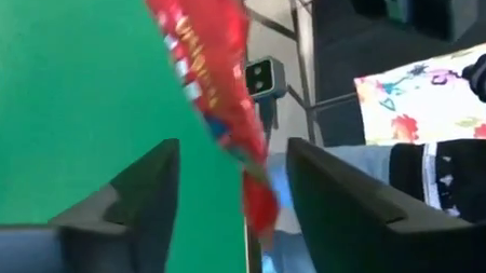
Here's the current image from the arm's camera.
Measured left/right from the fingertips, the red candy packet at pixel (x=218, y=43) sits 0.3 in left.
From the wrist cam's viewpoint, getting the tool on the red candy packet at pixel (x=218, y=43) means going up.
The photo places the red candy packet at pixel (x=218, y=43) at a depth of 3.0 in.
